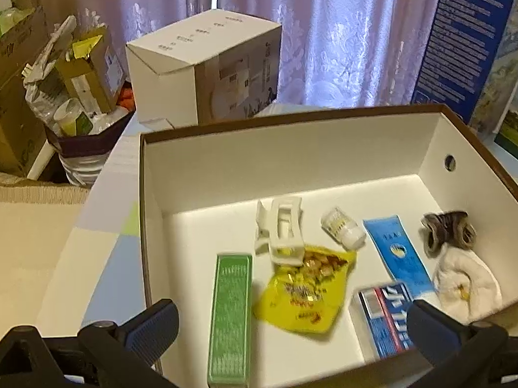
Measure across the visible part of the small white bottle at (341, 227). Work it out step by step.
Actual size ≈ 5.3 cm
Edges: (326, 213), (361, 247)
Apparent size = √((361 - 326)² + (247 - 213)²) = 49 px
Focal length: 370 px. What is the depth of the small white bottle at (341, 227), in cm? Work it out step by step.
Depth = focal length · actual size / apparent size = 370 · 5.3 / 49 = 40.0 cm
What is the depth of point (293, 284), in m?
0.348
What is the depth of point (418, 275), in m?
0.363
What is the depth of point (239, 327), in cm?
26.8
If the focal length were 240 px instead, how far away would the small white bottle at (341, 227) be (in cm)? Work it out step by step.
Depth = focal length · actual size / apparent size = 240 · 5.3 / 49 = 26.0 cm
